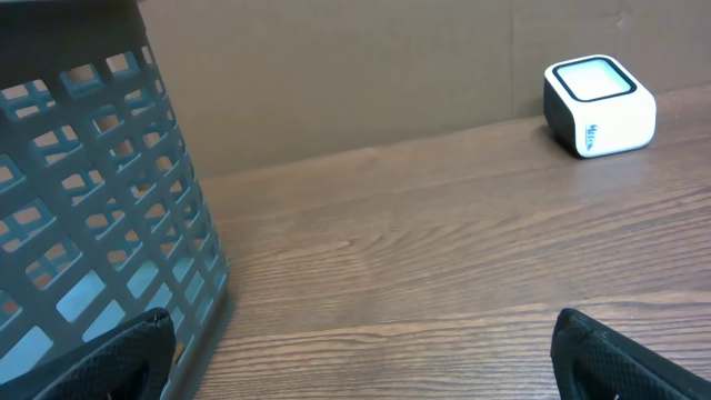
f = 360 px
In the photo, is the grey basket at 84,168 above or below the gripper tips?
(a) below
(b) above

b

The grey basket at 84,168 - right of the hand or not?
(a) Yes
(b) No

b

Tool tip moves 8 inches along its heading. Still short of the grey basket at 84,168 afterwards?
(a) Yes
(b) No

b

